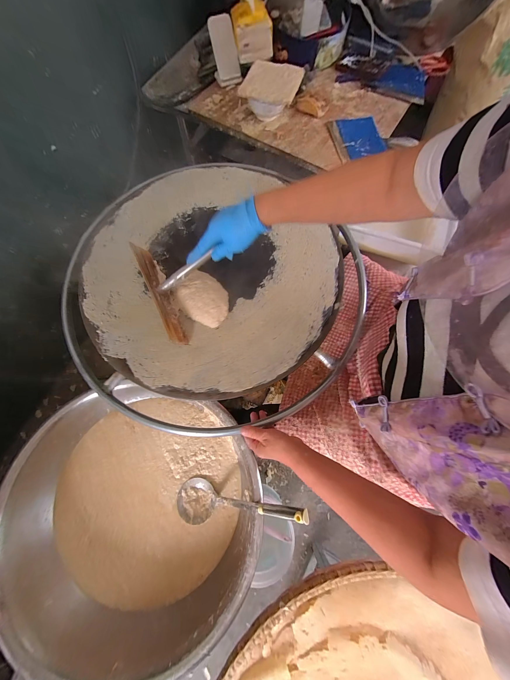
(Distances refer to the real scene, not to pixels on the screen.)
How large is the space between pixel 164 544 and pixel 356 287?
2.798ft

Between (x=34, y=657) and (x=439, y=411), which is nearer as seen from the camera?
(x=439, y=411)

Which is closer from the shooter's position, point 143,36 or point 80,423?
point 80,423

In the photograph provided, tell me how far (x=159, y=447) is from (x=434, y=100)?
1.935 m

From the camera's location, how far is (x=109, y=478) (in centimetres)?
61.5

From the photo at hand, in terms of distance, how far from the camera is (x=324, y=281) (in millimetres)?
482

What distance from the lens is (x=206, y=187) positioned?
1.809 feet

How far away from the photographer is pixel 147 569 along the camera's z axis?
0.550 m

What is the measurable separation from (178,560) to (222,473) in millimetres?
225

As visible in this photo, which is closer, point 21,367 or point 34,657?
point 34,657

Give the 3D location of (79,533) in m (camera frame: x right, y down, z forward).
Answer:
(-0.458, 0.507, 0.570)

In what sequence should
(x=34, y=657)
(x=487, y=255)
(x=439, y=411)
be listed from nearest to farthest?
(x=487, y=255) < (x=439, y=411) < (x=34, y=657)

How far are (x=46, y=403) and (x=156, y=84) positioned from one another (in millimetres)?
1291

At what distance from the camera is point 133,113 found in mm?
797

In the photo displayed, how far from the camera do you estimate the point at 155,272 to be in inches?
18.48

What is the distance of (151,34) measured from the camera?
34.84 inches

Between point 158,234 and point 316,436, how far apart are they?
0.586 metres

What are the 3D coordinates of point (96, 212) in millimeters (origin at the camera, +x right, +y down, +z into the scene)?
(-616, -497, 848)

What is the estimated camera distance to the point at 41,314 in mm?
808

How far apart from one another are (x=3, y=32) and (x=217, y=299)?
0.798m

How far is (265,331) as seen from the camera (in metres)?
0.449

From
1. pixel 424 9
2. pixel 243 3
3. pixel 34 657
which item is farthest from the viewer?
pixel 424 9

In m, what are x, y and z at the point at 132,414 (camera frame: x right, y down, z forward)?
(-0.249, 0.152, 0.443)
